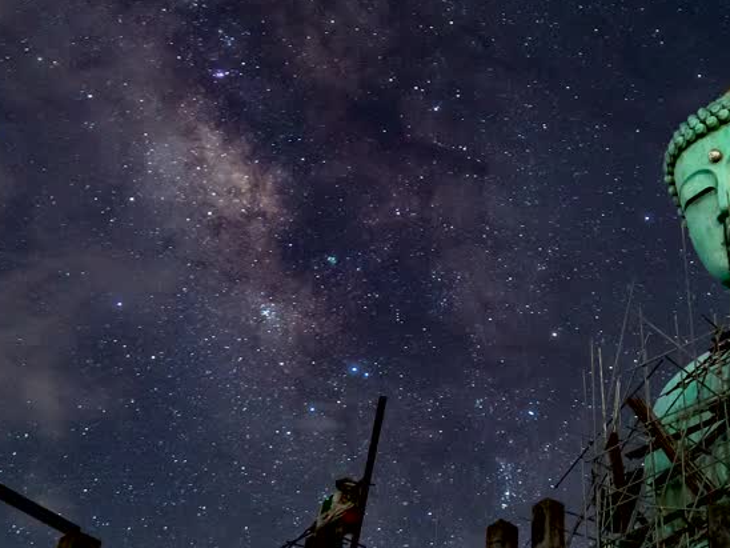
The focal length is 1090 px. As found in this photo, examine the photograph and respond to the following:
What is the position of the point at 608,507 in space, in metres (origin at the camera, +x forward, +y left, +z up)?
(17.63, -4.02, -3.88)

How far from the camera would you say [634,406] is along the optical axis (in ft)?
56.5

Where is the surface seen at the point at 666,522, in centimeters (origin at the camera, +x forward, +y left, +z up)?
(1674, -478, -396)

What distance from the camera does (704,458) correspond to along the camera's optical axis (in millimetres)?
16661

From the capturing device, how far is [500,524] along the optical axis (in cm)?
936

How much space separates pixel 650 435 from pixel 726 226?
180 inches

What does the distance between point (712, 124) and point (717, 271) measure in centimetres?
294

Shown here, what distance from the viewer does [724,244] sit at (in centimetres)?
1948

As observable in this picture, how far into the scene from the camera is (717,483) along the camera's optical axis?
645 inches

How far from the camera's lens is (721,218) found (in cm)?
1956

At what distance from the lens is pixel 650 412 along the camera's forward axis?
17.1m

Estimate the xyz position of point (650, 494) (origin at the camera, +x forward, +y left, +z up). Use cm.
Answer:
(1733, -467, -362)

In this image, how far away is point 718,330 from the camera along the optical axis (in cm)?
1759

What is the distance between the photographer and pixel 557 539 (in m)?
9.15
